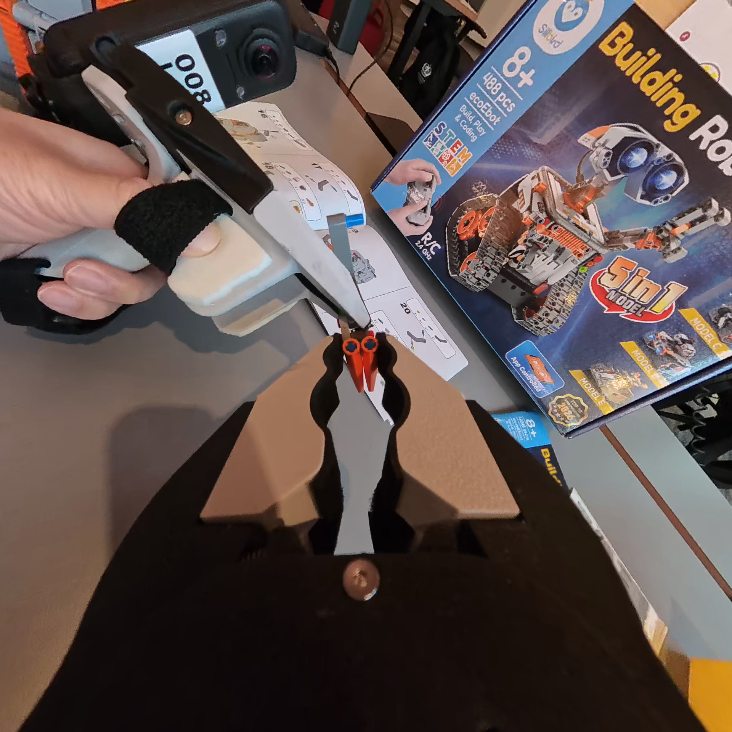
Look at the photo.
Measured point to point, the open instruction booklet at pixel (416, 317) and the large building-set box at pixel (574, 222) are fifteen centimetres apart.
The segment joining pixel (252, 502) and the grey table at pixel (119, 396) has a length of fourteen centimetres.
The camera is separated from the grey beam at pixel (338, 241) by fourteen centimetres.
The grey table at pixel (119, 396) and the large building-set box at pixel (574, 222) differ in depth, and the closer of them is the grey table.
Taking depth into account, the grey beam at pixel (338, 241) and pixel (556, 458) are twenty-nine centimetres apart.
